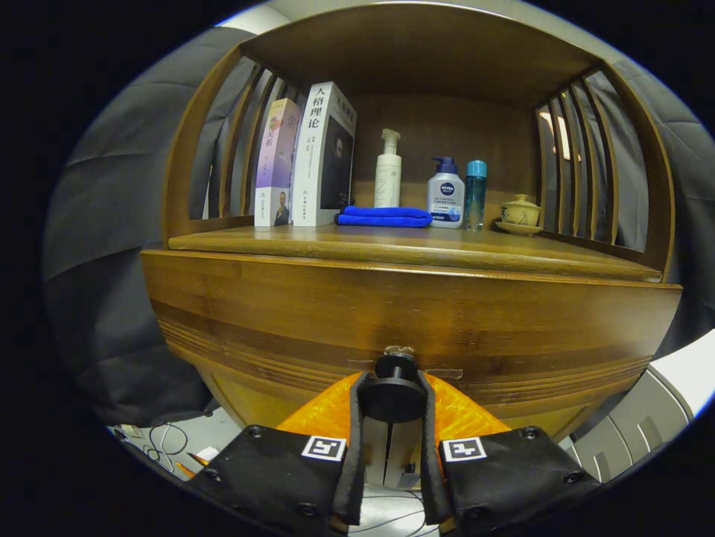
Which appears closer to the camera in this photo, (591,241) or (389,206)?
(591,241)

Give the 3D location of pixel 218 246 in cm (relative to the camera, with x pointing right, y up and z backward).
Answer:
(-12.9, 2.4, -19.8)

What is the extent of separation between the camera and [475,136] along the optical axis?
413mm

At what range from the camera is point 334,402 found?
104mm

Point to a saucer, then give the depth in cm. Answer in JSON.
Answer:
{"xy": [518, 229], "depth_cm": 34.7}

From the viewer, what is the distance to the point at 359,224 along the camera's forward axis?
34.1cm

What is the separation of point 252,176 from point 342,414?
0.393 metres

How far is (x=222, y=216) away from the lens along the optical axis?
30.8 centimetres

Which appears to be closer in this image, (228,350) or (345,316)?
(345,316)

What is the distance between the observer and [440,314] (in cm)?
14.2

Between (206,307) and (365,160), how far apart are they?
0.447 m

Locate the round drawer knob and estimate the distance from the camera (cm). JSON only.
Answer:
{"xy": [393, 394], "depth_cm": 10.6}

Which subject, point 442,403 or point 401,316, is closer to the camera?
point 442,403

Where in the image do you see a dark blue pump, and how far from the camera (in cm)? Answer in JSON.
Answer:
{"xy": [447, 166], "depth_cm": 34.7}

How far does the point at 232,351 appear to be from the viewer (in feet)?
0.624

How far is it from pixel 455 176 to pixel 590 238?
0.799 feet

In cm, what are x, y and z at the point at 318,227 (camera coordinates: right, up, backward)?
(-5.2, 6.2, -31.4)

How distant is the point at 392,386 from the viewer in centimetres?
10.7

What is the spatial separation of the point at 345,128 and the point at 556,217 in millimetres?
425

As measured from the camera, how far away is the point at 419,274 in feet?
0.464
